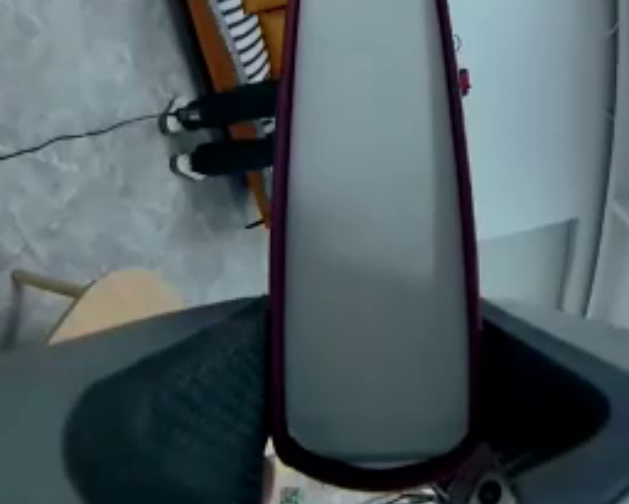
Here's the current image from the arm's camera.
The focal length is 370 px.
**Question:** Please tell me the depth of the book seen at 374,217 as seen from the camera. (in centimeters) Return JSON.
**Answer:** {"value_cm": 8.9}

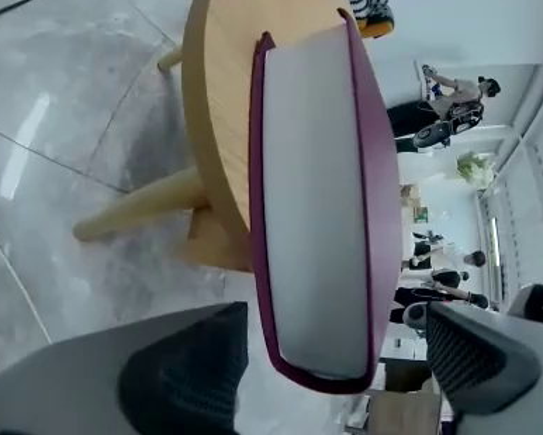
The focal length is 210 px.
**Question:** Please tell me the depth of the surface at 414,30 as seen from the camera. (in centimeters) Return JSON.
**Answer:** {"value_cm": 134.1}

